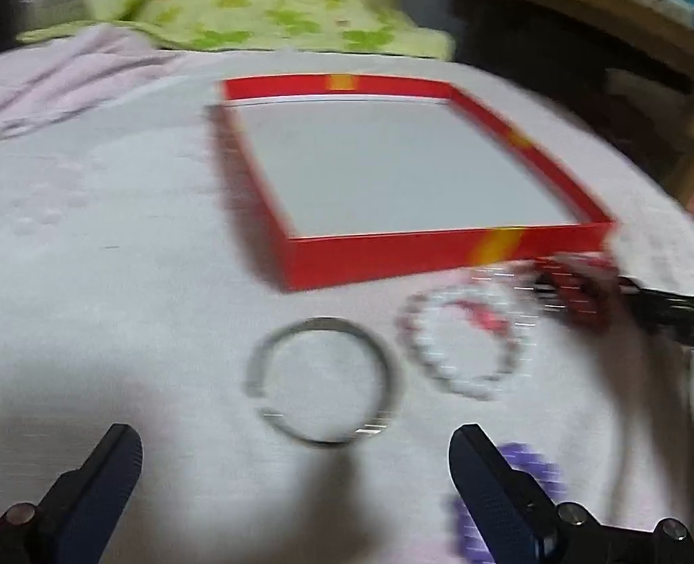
What distance is the spot at (300, 205) from the camera at (cm)? 25.5
the spot at (514, 370) further from lens than the spot at (30, 378)
(yes/no) Yes
What's the camera's distance to the spot at (443, 346) (cm)? 19.9
What's farther from the viewpoint: the spot at (323, 16) or the spot at (229, 88)? spot at (323, 16)
i need the depth for the spot at (31, 524)
In cm, please. 5.2
Quick check: how far is the spot at (443, 346) from the spot at (323, 16) (cm)? 76.6
